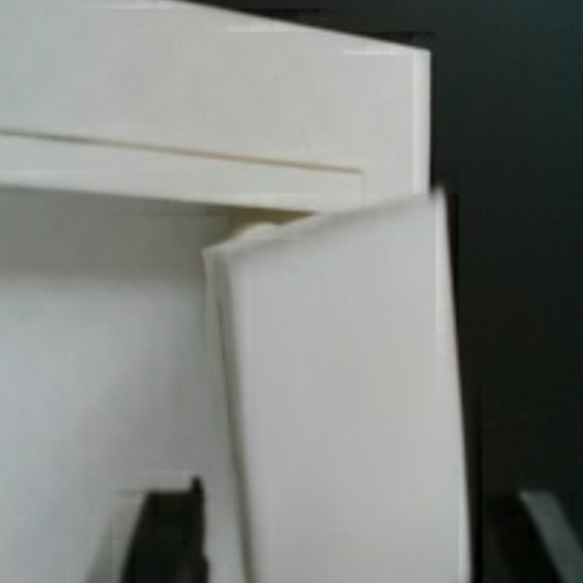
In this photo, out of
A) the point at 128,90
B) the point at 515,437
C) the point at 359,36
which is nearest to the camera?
the point at 128,90

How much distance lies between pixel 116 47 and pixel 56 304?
0.049 metres

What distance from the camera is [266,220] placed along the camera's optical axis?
0.412 ft

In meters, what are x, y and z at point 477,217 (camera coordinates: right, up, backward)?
(0.070, 0.015, -0.169)

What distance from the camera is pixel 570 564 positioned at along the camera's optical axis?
0.073 meters

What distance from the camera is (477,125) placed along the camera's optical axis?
0.167m

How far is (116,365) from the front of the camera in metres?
0.137

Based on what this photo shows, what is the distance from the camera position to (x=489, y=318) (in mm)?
172

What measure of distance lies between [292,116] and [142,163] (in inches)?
1.52

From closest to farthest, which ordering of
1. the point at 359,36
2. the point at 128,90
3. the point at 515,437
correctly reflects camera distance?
1. the point at 128,90
2. the point at 359,36
3. the point at 515,437

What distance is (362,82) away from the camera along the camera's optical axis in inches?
4.93

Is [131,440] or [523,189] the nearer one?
[131,440]

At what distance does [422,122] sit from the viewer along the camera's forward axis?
0.428 feet

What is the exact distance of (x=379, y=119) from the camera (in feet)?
0.415

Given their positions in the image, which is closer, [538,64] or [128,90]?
[128,90]

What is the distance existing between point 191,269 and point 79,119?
42 millimetres

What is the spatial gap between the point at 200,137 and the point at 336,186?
1.45 inches

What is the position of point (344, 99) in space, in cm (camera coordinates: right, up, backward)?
(1.5, 3.0, -12.4)

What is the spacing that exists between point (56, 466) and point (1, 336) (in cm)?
2.6

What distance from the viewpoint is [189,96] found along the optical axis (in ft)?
0.375

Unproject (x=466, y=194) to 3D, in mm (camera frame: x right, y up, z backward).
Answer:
(65, 20, -167)

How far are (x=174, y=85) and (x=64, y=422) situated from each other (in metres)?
0.066

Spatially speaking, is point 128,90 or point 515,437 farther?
point 515,437
